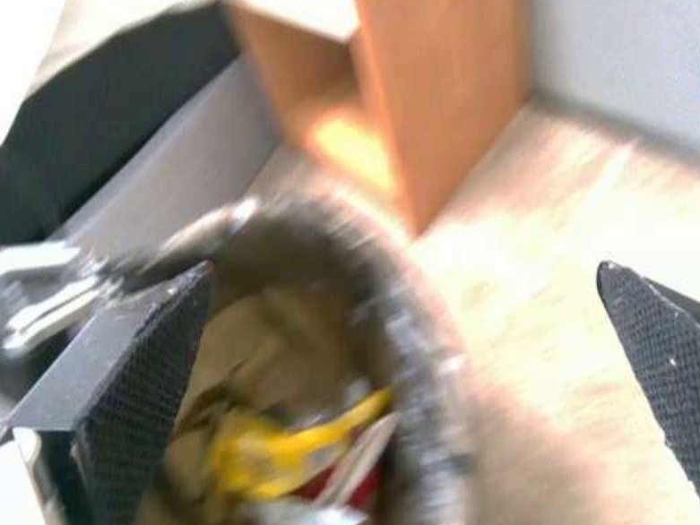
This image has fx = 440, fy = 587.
distant one of the spot at pixel <385, 288>, the spot at pixel <621, 494>:
spot at pixel <621, 494>
range to the spot at pixel <509, 329> (mm):
591
nearer the camera, the spot at pixel <666, 255> or the trash bin @ <419, 326>:
trash bin @ <419, 326>
farther object (the spot at pixel <141, 193> | the spot at pixel <517, 322>):
spot at pixel <141, 193>
3D distance between the spot at pixel <509, 329> and the spot at pixel <666, 255> (mm):
215
measured depth of the spot at pixel <564, 318> (mm):
568
3D distance between the trash bin @ <419, 326> and the spot at pixel <564, 318> (mm):
359
distance from the spot at pixel <385, 288> to the spot at pixel <141, 193> (mm):
654
